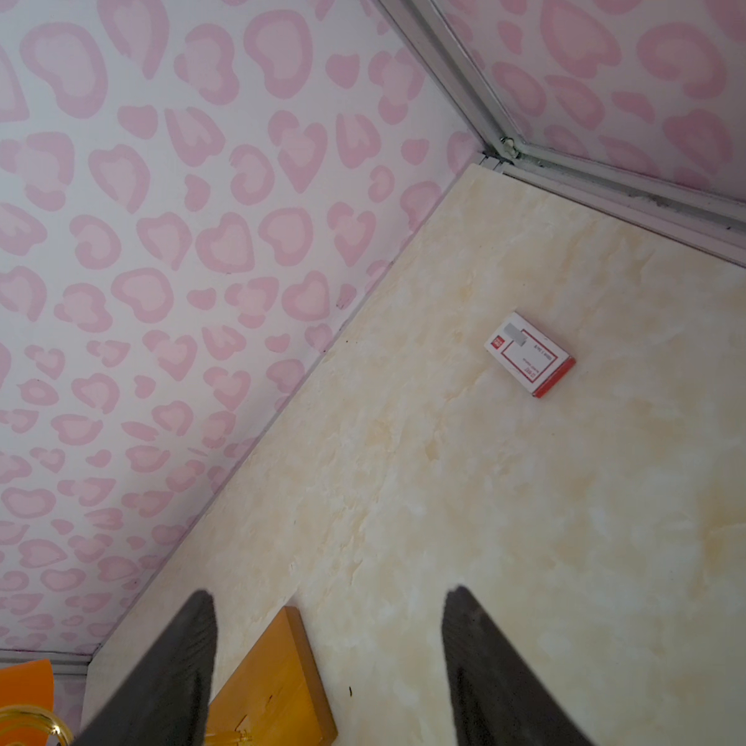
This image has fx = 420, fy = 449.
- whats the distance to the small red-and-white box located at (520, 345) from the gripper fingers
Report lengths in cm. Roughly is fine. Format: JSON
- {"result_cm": 32}
